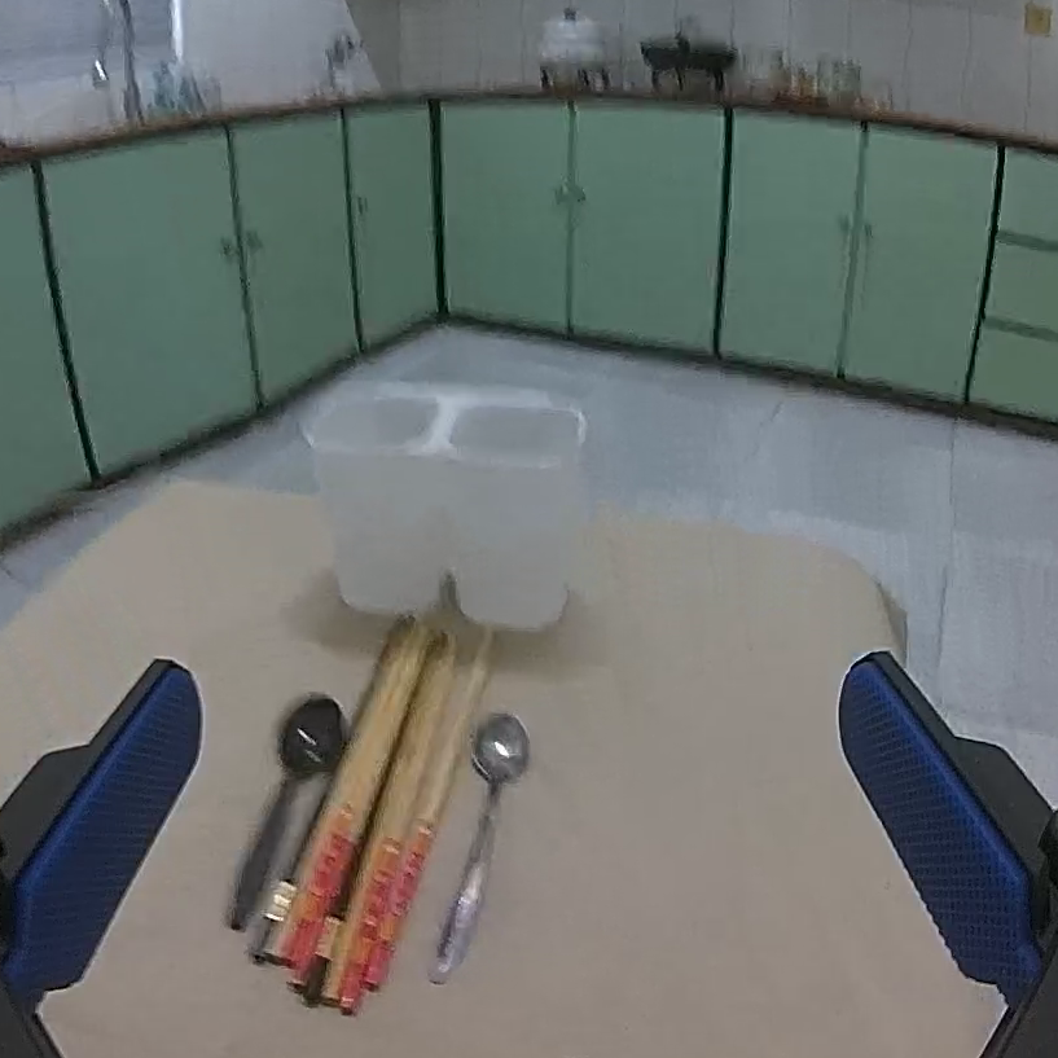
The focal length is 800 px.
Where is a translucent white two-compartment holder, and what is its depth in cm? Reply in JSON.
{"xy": [450, 505], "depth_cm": 42.5}
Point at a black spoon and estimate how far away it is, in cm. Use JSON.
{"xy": [290, 797], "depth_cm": 34.1}
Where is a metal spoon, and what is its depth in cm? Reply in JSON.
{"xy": [484, 829], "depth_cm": 32.7}
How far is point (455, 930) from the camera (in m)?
0.277
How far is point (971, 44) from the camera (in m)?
1.947
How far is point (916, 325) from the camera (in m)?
1.897
